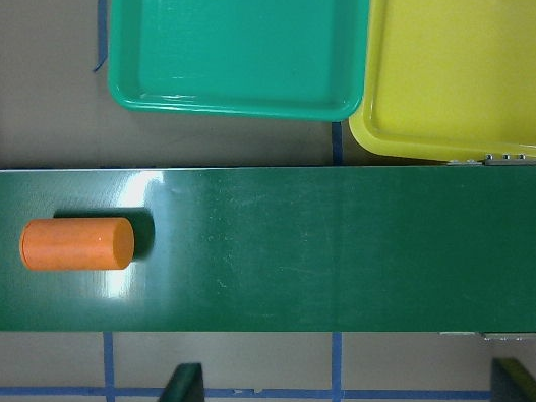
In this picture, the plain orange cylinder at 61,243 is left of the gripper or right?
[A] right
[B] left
[B]
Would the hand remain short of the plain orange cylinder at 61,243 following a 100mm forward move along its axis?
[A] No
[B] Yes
[B]
